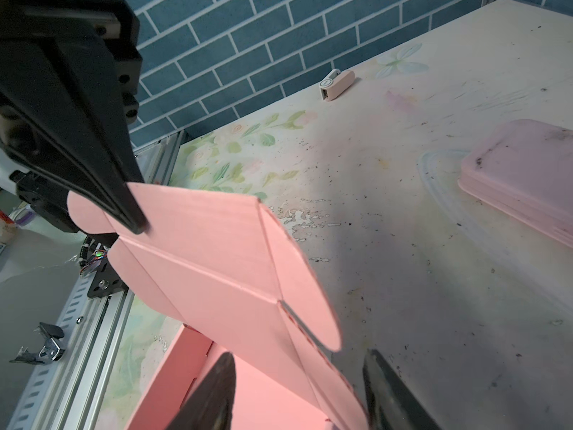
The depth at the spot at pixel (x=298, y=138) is 42.7 cm.
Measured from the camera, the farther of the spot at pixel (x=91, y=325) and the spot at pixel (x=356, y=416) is the spot at pixel (x=91, y=325).
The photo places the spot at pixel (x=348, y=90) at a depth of 45.9 cm.
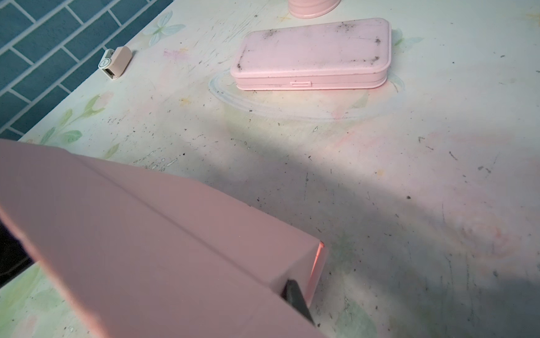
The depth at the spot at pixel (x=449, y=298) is 15.6 cm.
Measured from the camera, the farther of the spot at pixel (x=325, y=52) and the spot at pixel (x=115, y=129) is the spot at pixel (x=115, y=129).
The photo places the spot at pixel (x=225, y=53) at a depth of 37.4 cm.
